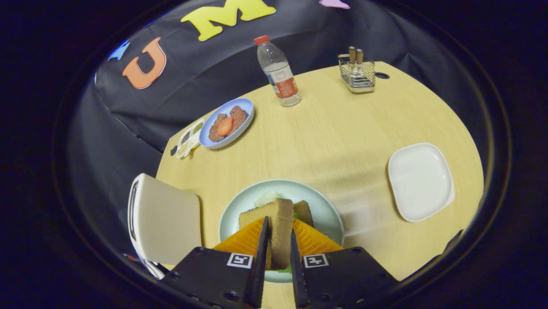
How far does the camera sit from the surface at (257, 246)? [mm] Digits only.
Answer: 82
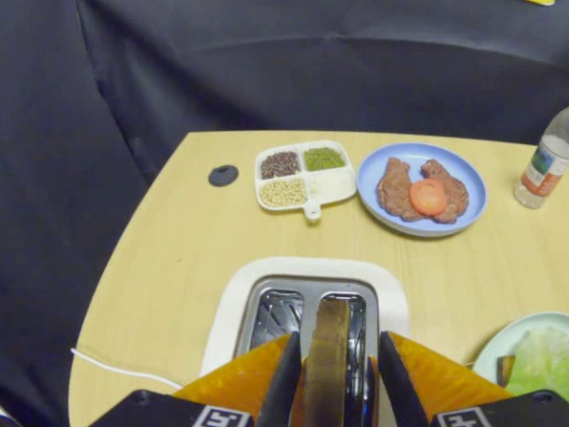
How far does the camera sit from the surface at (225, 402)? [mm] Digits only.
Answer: 82
